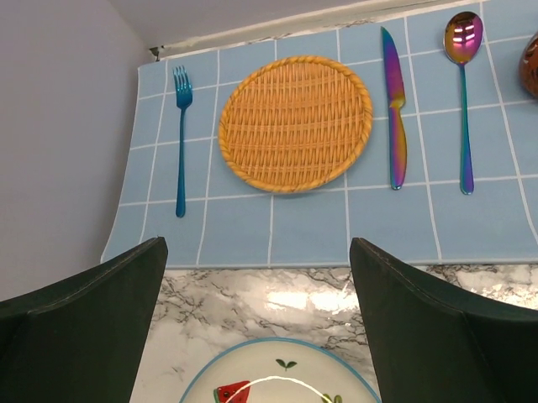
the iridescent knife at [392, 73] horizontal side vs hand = Right.
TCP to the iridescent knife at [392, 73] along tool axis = 283 millimetres.
